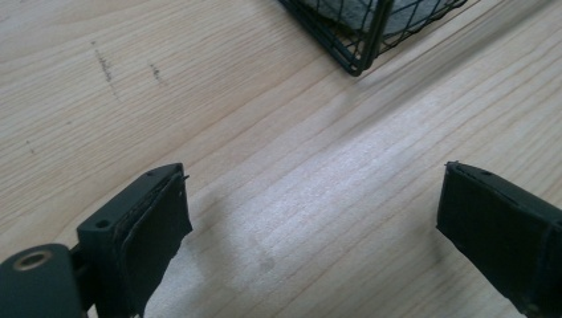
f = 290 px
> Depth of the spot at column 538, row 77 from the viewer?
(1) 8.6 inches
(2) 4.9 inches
2
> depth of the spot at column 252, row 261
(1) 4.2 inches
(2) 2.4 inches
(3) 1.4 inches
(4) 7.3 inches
1
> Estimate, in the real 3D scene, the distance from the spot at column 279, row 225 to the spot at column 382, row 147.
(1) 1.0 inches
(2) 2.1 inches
2
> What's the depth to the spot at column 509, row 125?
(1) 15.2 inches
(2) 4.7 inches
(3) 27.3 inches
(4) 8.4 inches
2
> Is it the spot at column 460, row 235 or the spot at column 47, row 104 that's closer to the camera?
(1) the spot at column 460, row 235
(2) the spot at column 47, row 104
1
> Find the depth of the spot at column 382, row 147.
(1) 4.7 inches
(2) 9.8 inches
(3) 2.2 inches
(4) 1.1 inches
1
